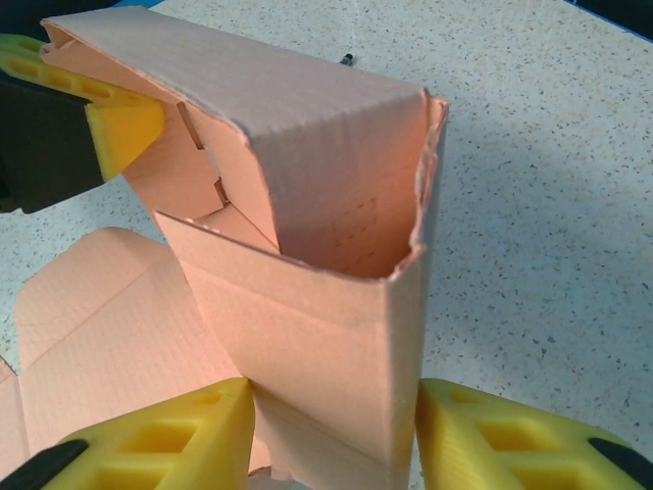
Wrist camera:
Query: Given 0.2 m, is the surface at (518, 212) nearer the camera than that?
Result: Nope
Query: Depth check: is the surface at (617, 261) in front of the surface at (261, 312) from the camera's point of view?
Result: Nope
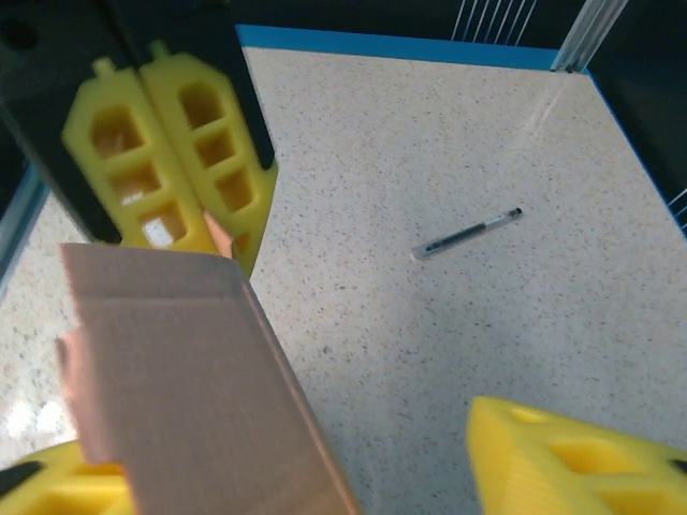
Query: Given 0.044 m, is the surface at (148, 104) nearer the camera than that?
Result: Nope
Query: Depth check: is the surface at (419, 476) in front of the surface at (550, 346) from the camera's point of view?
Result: Yep
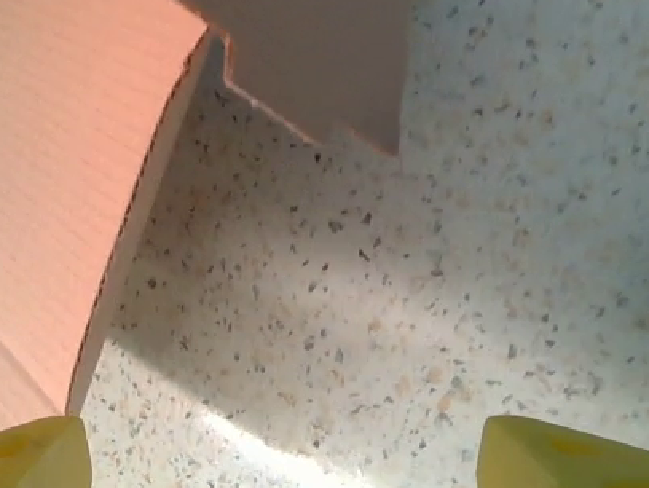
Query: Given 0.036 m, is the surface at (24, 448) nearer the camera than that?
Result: Nope
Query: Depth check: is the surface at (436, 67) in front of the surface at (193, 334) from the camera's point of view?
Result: Yep
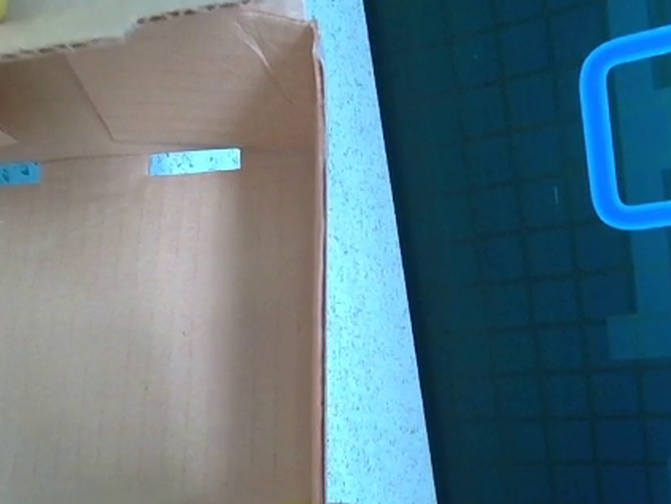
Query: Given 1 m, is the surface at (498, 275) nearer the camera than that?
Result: Yep
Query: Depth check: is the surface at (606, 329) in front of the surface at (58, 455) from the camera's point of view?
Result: Nope
